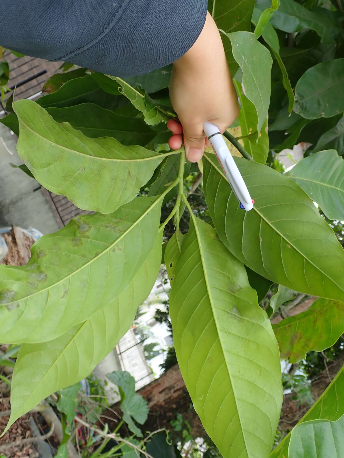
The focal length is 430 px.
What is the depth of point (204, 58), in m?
0.377
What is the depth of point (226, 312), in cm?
45.3
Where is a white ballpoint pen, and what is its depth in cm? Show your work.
Location: (228, 166)
Edges: (206, 121), (250, 208)
Apparent size = √((250 - 206)² + (208 - 121)²) = 97 px
Real size ≈ 9.6 cm
Depth = focal length · real size / apparent size = 430 · 9.6 / 97 = 42.6 cm
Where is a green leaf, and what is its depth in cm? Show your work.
Location: (82, 161)
Edges: (20, 134), (140, 187)
Apparent size = √((140 - 20)² + (187 - 134)²) = 131 px
Real size ≈ 11.6 cm
Depth = focal length · real size / apparent size = 430 · 11.6 / 131 = 38.1 cm
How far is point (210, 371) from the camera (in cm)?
44.8
